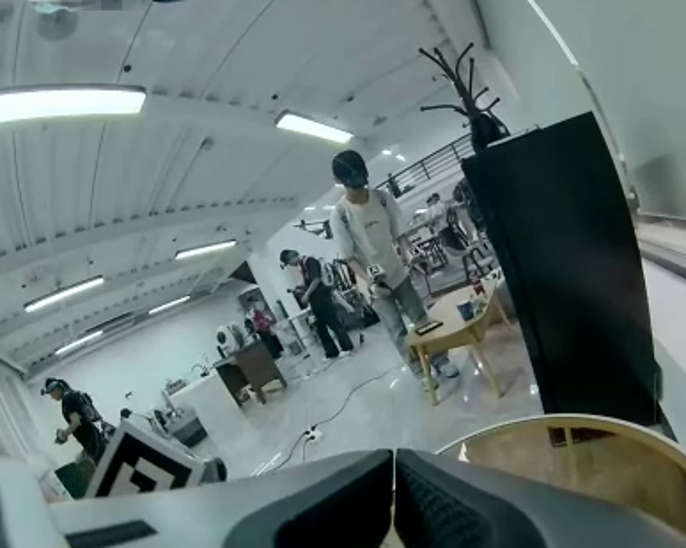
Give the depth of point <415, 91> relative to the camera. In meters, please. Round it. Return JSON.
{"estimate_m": 3.29}
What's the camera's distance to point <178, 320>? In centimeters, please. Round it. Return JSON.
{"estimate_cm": 498}
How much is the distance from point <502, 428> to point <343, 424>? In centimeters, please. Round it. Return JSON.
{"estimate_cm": 156}
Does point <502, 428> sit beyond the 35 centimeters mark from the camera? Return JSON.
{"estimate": true}
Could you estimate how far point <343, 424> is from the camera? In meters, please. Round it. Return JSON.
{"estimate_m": 1.77}
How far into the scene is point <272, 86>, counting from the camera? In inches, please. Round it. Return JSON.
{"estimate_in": 95}
